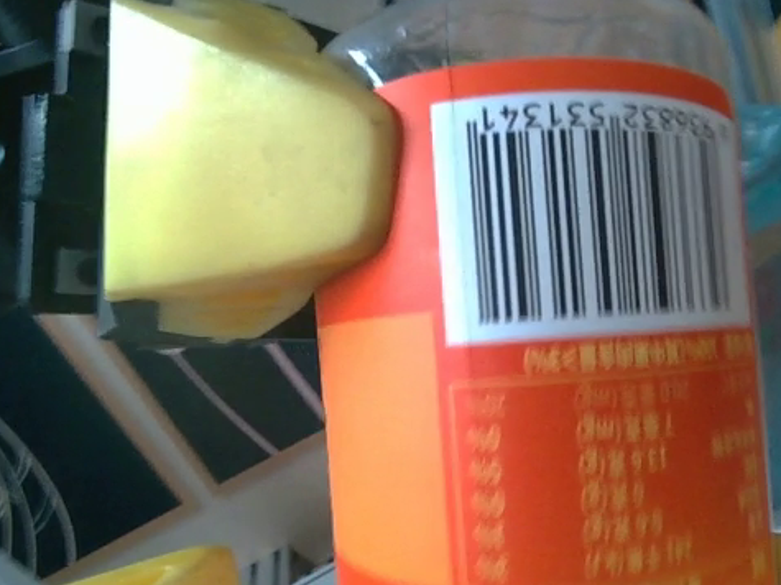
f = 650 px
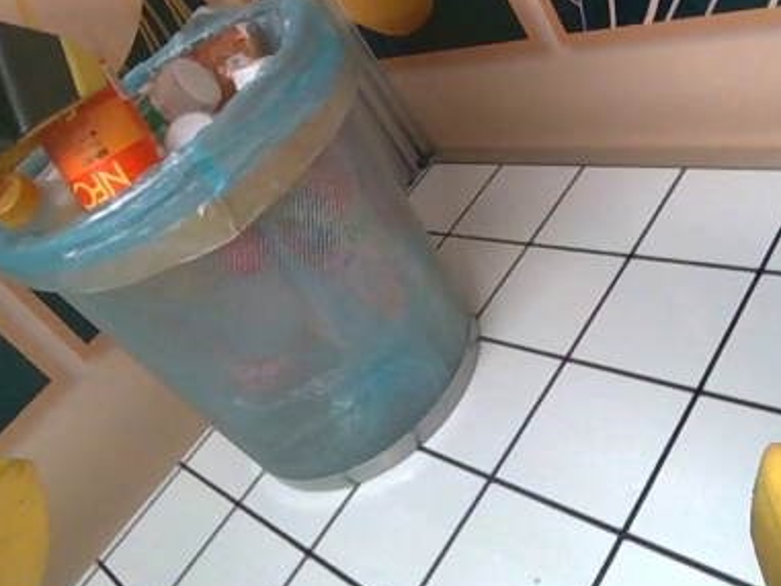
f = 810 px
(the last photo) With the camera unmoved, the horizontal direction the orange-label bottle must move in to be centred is right.
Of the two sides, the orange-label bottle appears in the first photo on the right.
